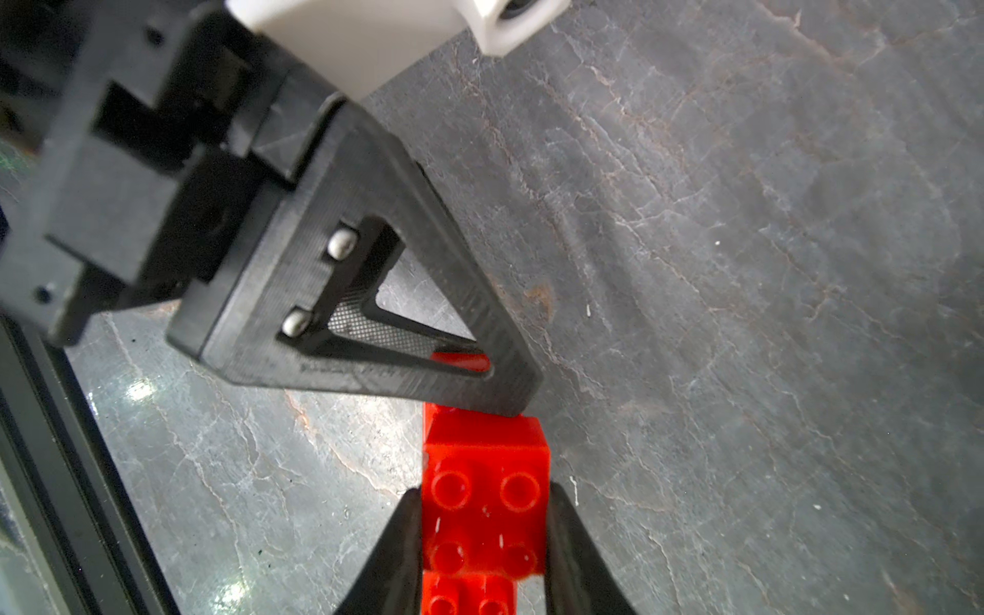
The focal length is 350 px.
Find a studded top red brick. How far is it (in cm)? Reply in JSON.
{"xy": [485, 463], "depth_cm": 8.4}
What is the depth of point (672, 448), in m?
0.182
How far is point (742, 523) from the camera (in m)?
0.181
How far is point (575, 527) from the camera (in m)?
0.077
